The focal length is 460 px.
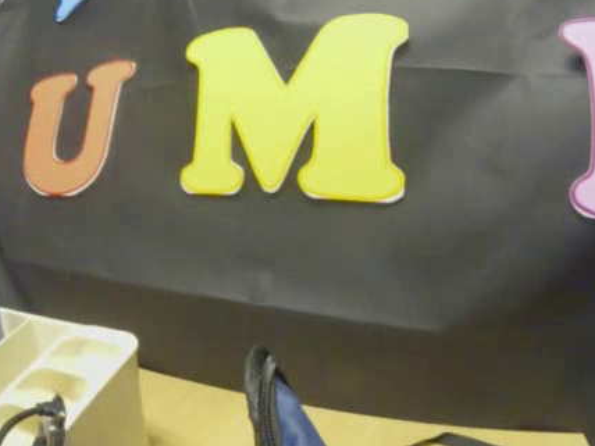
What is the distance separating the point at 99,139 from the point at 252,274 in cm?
44.1

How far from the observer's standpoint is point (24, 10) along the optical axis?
37.76 inches

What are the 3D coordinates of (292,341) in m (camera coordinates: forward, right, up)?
(0.648, -0.007, -0.194)

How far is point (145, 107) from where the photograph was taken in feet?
2.52

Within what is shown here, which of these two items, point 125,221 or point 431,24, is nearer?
point 431,24

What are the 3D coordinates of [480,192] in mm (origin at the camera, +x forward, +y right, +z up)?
(531, 222, 50)

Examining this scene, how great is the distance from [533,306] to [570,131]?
252mm

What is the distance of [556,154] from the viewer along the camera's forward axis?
481 mm

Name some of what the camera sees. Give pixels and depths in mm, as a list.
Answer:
- bookshelf (111,409): 405 mm

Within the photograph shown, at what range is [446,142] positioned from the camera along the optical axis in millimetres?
553

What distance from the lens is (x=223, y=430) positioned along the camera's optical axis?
0.58 meters

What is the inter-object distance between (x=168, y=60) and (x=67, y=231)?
16.63 inches

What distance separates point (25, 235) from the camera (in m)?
0.91

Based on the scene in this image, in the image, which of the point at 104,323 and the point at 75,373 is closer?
the point at 75,373

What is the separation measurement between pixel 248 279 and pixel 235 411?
0.768 ft

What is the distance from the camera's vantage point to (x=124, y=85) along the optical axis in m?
0.79

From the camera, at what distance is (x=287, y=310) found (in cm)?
64.5

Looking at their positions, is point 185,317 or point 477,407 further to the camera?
point 185,317
